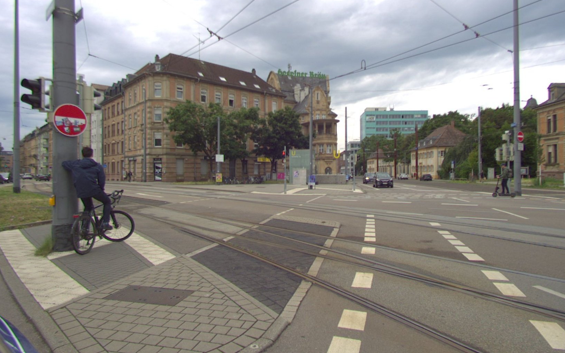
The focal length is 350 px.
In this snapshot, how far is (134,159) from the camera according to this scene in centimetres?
5369

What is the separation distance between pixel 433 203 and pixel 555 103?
45.4 metres

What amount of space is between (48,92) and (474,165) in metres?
56.5

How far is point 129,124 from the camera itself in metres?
56.3

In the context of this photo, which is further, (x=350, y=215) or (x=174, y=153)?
(x=174, y=153)

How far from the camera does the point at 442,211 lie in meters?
12.5

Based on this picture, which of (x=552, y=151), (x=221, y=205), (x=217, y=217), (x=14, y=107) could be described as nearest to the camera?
(x=217, y=217)

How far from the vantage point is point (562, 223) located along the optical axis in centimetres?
943

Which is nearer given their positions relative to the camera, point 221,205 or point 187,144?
point 221,205

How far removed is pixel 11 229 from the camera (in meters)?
8.78

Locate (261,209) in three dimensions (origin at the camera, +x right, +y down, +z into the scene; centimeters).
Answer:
(-85, 129, 1419)

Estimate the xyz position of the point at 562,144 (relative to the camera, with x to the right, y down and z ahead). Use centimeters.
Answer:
(3792, -422, 4612)

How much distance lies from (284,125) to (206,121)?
37.6ft

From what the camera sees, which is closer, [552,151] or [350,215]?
[350,215]

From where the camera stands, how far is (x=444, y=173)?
72182 millimetres

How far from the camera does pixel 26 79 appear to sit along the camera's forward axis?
6029 mm

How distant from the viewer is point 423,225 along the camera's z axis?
9684 millimetres

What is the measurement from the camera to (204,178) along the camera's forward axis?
177 feet

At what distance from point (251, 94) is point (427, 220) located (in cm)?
5273

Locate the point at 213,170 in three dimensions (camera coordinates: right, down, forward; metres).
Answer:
(-10.99, -0.97, 54.80)

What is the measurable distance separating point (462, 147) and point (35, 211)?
70.7m

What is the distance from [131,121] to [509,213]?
2145 inches

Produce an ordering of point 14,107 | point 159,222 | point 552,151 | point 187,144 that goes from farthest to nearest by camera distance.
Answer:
point 552,151 > point 187,144 > point 14,107 > point 159,222
